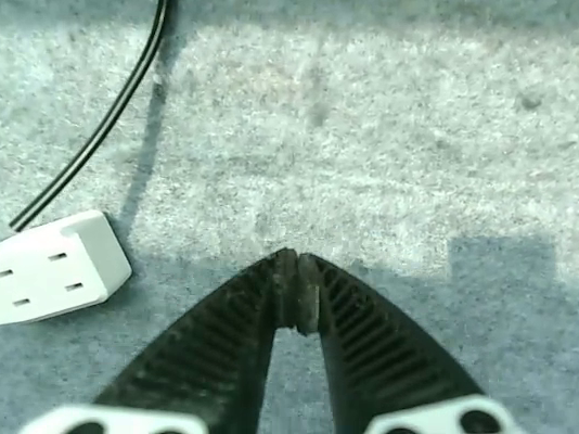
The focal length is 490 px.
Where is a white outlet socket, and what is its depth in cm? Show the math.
Pixel: (48, 265)
Edge pixels: (36, 226), (63, 312)
Apparent size = √((63 − 36)² + (312 − 226)²) = 90 px
Physical size ≈ 3.1 cm
Distance from the camera = focal length × physical size ÷ apparent size = 490 × 3.1 ÷ 90 = 16.9 cm
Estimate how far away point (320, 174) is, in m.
0.17
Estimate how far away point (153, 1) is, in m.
0.17
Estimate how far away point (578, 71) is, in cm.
16.1
